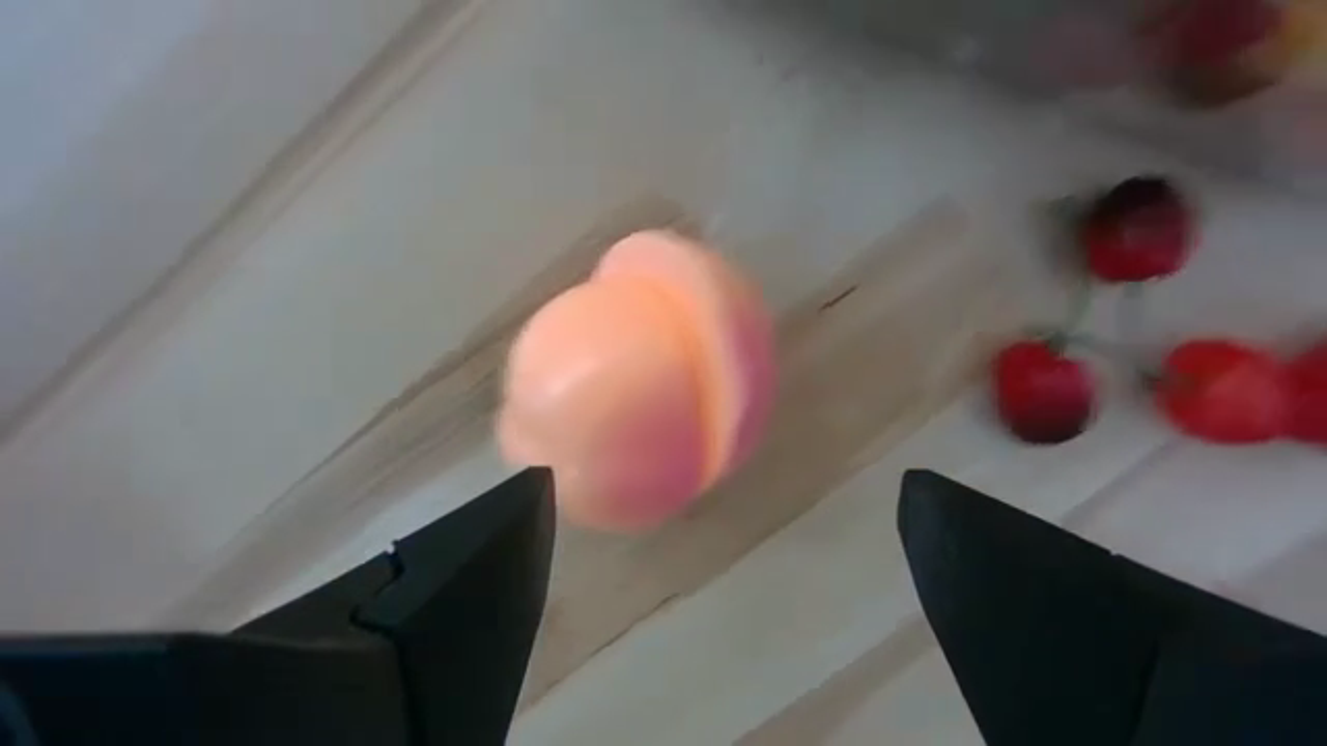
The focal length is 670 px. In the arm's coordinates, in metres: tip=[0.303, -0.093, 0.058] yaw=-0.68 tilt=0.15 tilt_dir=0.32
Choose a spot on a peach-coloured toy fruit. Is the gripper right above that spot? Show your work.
Peach-coloured toy fruit: pixel (637, 392)
Going straight down, the gripper lands at: (715, 460)
Offset right in the image ≈ -0.014 m
Offset up in the image ≈ 0.013 m
Image right, in the arm's axes = (cos(yaw), sin(yaw)) = (cos(-0.68), sin(-0.68)) = (0.778, -0.629)
Image up, in the arm's axes = (-sin(yaw), cos(yaw)) = (0.629, 0.778)
Move = offset right * image right + offset up * image up = -0.014 * (0.778, -0.629) + 0.013 * (0.629, 0.778) = (-0.003, 0.019) m
Goal = tip + move = (0.303, -0.093) + (-0.003, 0.019) = (0.300, -0.074) m
Distance to move = sqrt((-0.003)^2 + 0.019^2) = 0.019 m
Lined up (within 0.02 m)? 0.019 < 0.02, so yes
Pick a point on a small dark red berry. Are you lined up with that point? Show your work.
Small dark red berry: pixel (1135, 228)
Going straight down, the gripper lands at: (715, 460)
Offset right in the image ≈ 0.093 m
Offset up in the image ≈ 0.043 m
Image right, in the arm's axes = (cos(yaw), sin(yaw)) = (cos(-0.68), sin(-0.68)) = (0.778, -0.629)
Image up, in the arm's axes = (-sin(yaw), cos(yaw)) = (0.629, 0.778)
Move = offset right * image right + offset up * image up = 0.093 * (0.778, -0.629) + 0.043 * (0.629, 0.778) = (0.099, -0.025) m
Goal = tip + move = (0.303, -0.093) + (0.099, -0.025) = (0.402, -0.118) m
Distance to move = sqrt(0.099^2 + (-0.025)^2) = 0.102 m
Lined up (within 0.02 m)? 0.102 >= 0.02, so no
